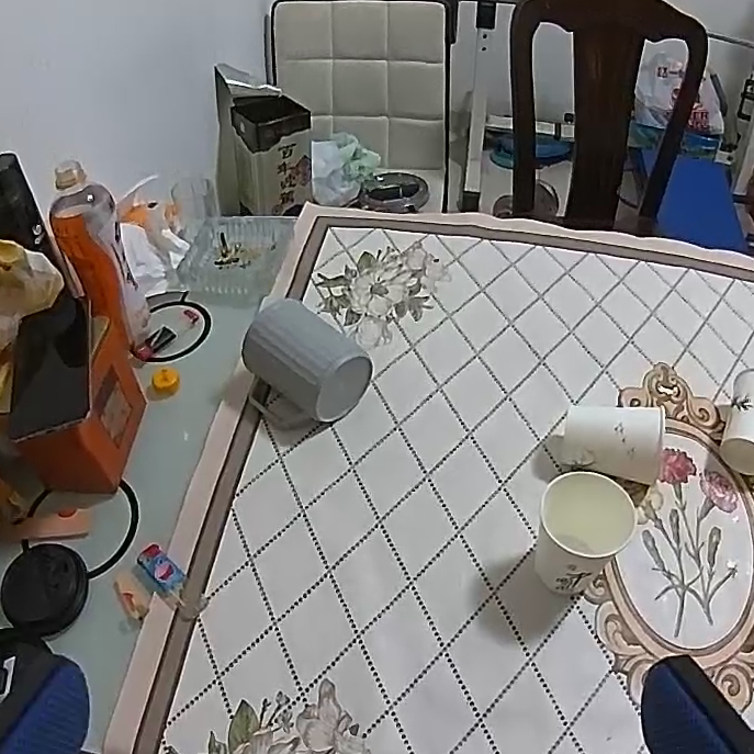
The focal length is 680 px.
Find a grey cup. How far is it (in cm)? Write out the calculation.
Pixel: (291, 349)
Opposite edges: (253, 322), (359, 398)
Size in the image = √((359 − 253)² + (398 − 322)²) = 130 px
Physical size ≈ 12.3 cm
Depth = focal length × physical size / size in the image = 680 × 12.3 / 130 = 64.3 cm
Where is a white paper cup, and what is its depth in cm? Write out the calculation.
Pixel: (584, 513)
Opposite edges: (543, 496), (609, 561)
Size in the image = √((609 − 543)² + (561 − 496)²) = 93 px
Physical size ≈ 6.8 cm
Depth = focal length × physical size / size in the image = 680 × 6.8 / 93 = 49.7 cm
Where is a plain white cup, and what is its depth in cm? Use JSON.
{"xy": [596, 438], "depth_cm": 55.8}
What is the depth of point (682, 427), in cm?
62.4
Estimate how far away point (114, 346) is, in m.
0.592
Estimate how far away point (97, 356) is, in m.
0.558
